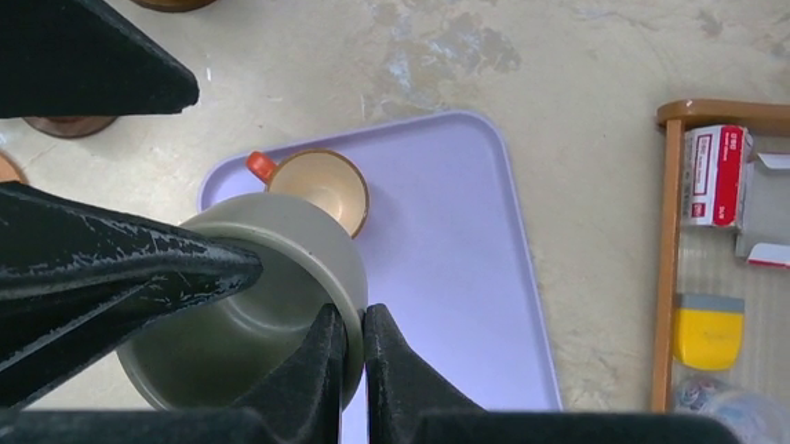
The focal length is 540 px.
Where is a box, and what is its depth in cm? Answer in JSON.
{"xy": [716, 149], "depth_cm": 36.3}
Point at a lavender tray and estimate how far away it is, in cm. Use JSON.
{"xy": [443, 246], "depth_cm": 39.2}
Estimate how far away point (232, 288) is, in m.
0.132
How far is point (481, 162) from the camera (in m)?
0.393
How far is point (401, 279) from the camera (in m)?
0.391
